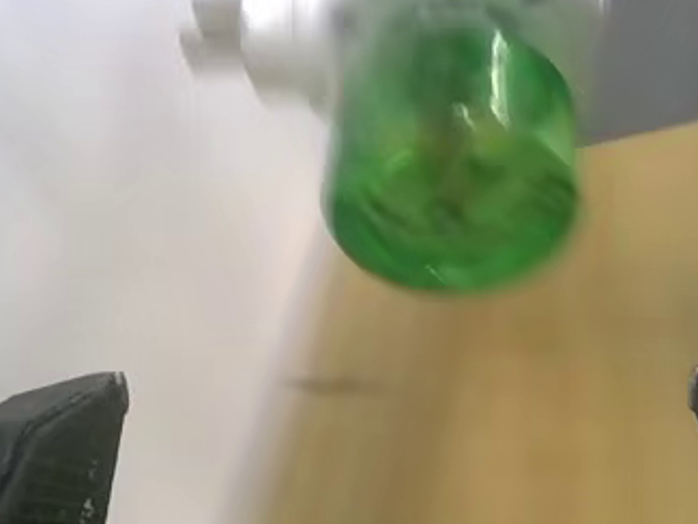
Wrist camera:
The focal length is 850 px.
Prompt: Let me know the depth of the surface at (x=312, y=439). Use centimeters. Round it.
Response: 42

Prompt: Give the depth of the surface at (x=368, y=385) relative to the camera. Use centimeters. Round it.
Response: 44

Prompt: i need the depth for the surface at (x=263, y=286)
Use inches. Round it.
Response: 17

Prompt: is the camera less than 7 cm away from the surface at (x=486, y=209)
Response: no

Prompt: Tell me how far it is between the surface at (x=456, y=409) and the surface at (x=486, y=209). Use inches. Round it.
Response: 11

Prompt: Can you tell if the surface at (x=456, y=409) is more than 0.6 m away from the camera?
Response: no

